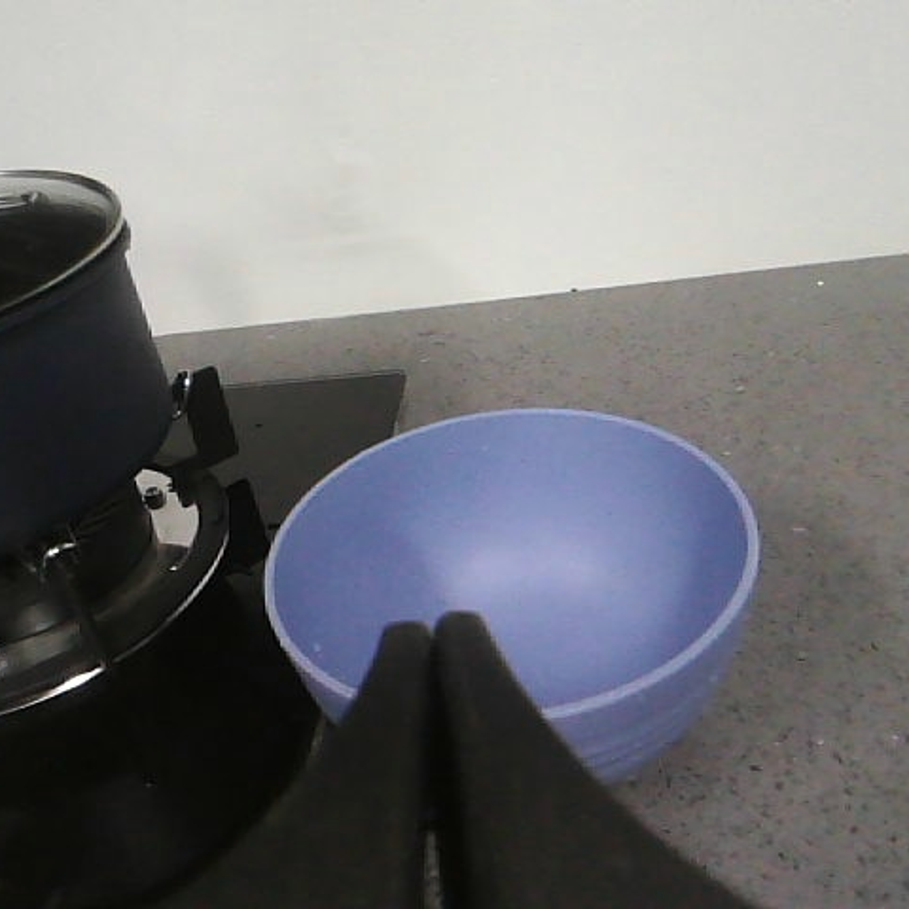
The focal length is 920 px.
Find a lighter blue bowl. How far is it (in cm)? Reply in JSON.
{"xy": [601, 540], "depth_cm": 34.9}
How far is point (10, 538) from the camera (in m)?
0.332
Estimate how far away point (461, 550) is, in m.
0.354
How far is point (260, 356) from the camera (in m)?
0.601
